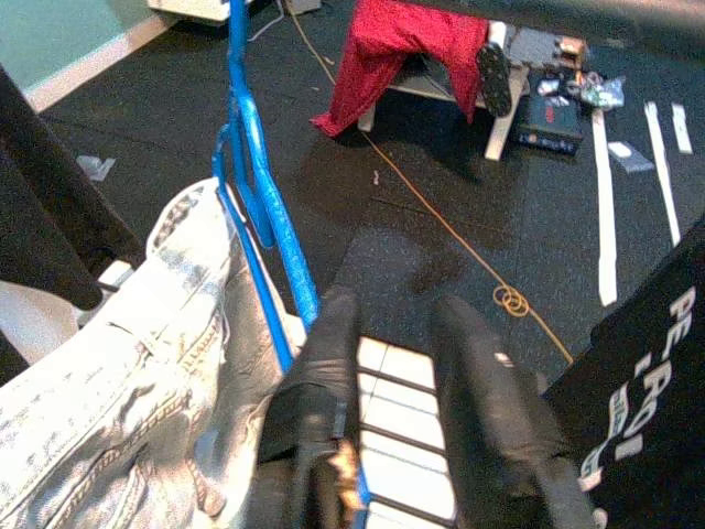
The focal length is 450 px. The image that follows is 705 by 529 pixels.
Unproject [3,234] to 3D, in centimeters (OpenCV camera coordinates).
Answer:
(-43.8, -3.2, 55.4)

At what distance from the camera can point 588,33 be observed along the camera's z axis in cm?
13.2

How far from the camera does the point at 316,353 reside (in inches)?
2.91

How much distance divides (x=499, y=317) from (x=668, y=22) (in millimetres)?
1036

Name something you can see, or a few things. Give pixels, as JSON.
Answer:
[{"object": "blue bar", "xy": [264, 211]}]

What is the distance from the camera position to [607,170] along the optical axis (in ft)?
4.873

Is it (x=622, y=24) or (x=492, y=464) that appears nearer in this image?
(x=492, y=464)

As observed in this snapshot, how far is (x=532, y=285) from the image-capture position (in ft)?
3.803

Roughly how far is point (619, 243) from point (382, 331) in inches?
30.10

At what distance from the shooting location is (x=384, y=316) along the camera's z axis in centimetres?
108.1

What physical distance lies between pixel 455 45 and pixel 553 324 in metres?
0.737

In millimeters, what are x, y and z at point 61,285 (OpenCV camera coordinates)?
(-426, 39, 645)

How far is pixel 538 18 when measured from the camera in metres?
0.133

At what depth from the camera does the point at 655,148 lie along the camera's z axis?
1.585 metres

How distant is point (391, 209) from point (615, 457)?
3.340 feet

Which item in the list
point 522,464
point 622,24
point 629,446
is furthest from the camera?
point 629,446

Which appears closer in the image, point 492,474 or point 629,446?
point 492,474

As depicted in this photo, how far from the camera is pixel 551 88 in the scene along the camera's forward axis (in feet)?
5.511
